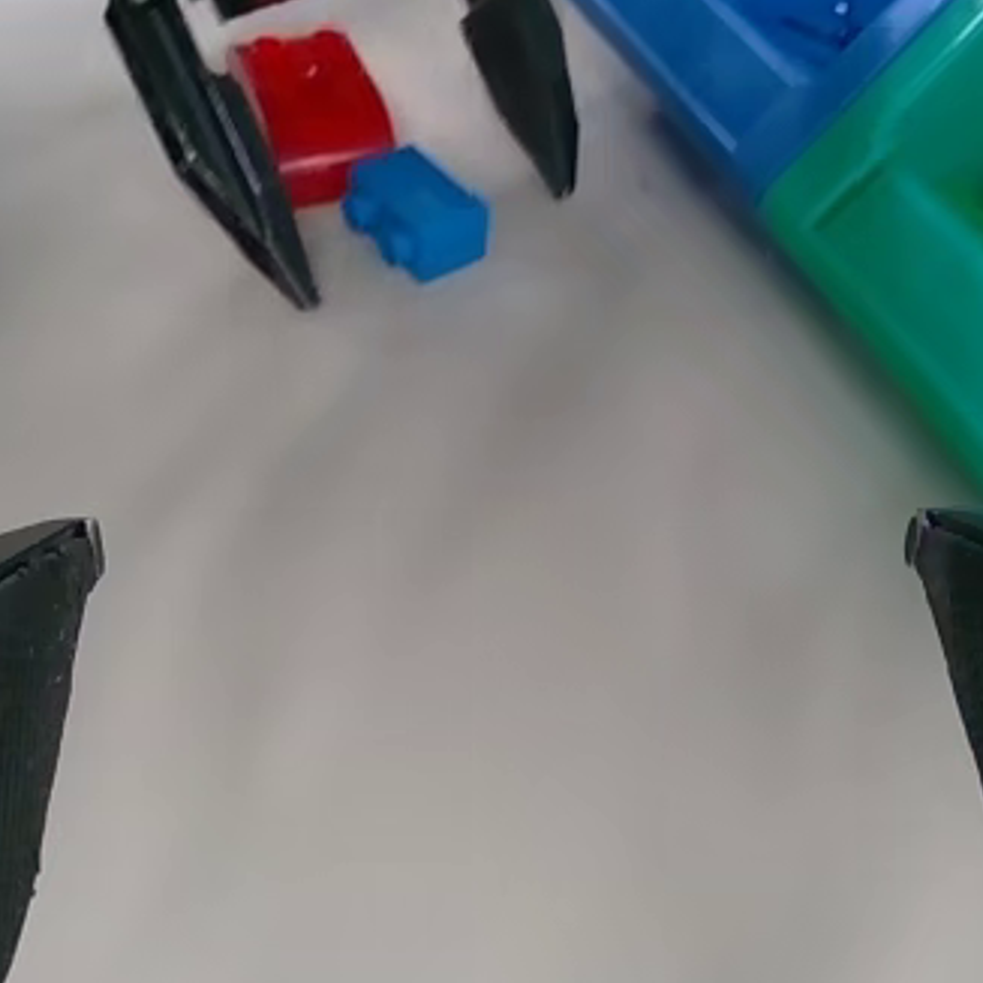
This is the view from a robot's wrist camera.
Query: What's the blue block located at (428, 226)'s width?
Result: roughly 2.5 centimeters
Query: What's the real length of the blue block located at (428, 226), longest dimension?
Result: roughly 3.6 centimeters
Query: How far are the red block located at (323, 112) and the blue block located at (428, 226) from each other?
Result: roughly 5.0 centimeters
